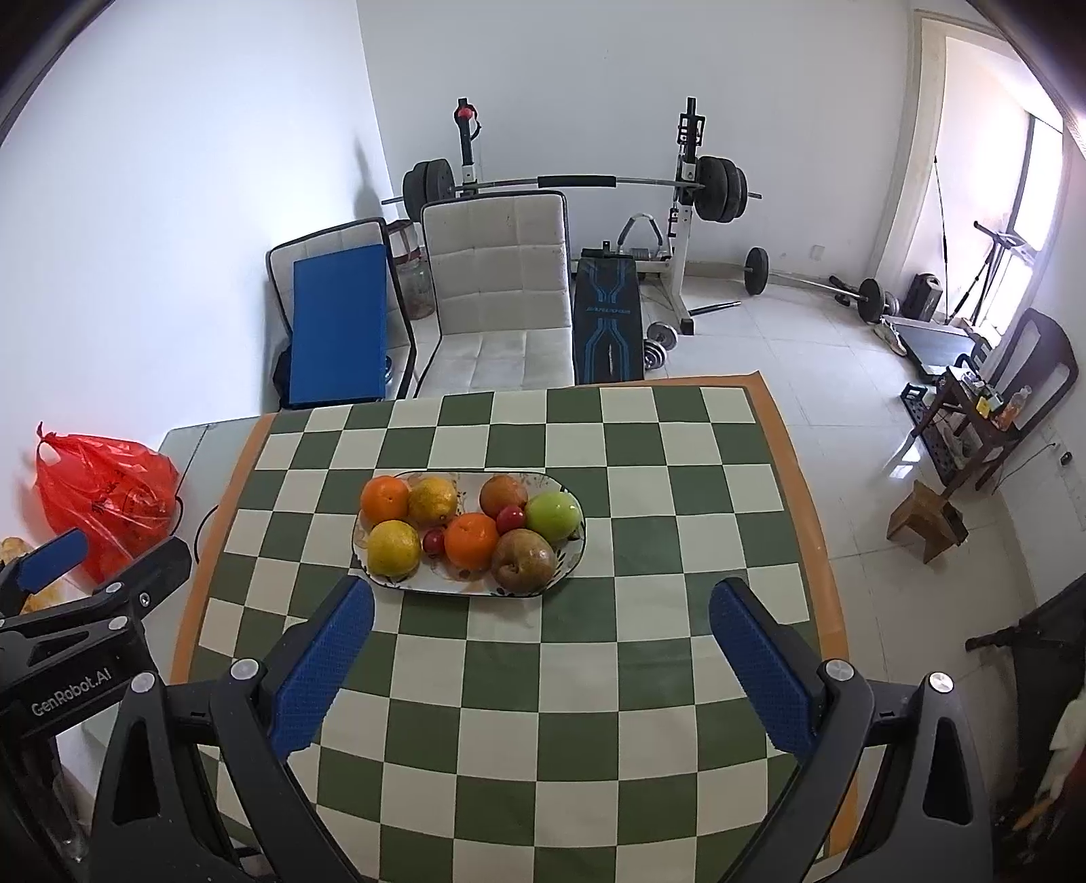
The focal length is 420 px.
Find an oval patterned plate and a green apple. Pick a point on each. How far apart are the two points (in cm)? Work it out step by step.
Oval patterned plate: at (469, 588), depth ≈ 42.5 cm
Green apple: at (555, 515), depth ≈ 43.5 cm
Offset across the image ≈ 12.0 cm
Depth offset = 43.5 − 42.5 = 1.0 cm
Distance = √(offset across the image² + depth offset²) = √(12.0² + 1.0²) = 12.0 cm
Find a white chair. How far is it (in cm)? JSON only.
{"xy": [499, 293], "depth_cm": 111.7}
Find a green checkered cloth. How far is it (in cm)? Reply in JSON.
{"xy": [577, 680], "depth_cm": 37.9}
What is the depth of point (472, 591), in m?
0.418
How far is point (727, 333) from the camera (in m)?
1.834
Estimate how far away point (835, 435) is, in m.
1.441
